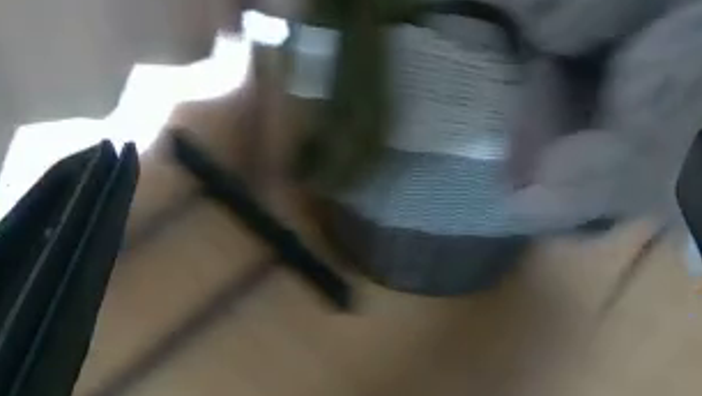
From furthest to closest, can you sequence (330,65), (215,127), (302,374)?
(215,127) > (302,374) > (330,65)

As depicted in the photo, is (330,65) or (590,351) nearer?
(330,65)

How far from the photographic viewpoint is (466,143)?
732mm

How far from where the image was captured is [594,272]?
3.576 feet

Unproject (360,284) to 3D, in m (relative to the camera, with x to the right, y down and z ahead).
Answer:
(0.012, 0.114, 1.014)

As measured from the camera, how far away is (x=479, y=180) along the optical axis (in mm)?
795

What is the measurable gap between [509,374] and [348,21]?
555mm

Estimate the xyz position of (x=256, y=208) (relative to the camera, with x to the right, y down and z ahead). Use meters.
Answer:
(-0.130, 0.012, 1.037)

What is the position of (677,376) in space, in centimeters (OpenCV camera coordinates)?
(44.0, 23.9, 101.3)

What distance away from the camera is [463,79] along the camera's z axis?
677 millimetres

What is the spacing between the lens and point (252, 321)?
0.970 metres

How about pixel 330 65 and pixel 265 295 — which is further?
pixel 265 295

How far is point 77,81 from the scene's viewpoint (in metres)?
1.025

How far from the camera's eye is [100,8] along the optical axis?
3.198ft

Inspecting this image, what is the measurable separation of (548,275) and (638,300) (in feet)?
0.436

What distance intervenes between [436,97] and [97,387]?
0.538 meters

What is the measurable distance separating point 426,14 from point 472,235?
336 millimetres

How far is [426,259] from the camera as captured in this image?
3.091 feet

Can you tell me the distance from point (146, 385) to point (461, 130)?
1.624 feet

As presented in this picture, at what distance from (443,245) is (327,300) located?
0.180 metres

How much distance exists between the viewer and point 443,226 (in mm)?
863

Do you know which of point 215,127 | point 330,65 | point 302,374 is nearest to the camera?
point 330,65
